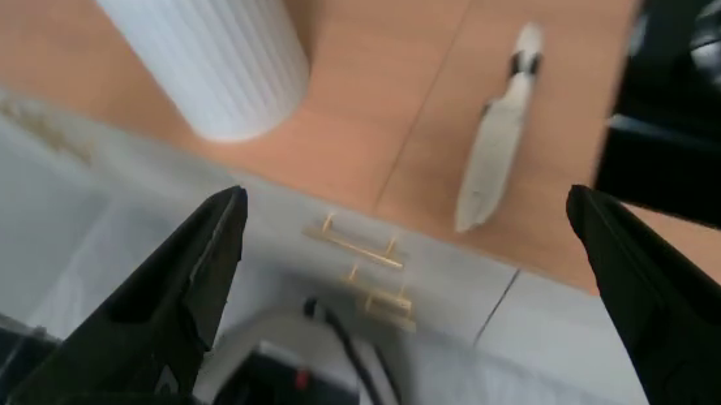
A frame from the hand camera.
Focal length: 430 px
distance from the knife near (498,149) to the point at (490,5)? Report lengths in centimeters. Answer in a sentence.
The real-world distance between the knife near (498,149) and the point at (490,5) is approximately 20.7 cm.
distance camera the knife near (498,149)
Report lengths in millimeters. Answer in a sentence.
The depth of the knife near (498,149) is 422 mm.
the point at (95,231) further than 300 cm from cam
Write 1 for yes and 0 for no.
0
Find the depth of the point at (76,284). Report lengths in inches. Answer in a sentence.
The depth of the point at (76,284) is 52.8 in.
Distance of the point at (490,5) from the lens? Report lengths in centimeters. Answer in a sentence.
The camera is separated from the point at (490,5) by 50.8 cm.
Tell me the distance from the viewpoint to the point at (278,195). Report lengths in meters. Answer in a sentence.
Relative to the camera, the point at (278,195) sits at a depth of 0.491 m.
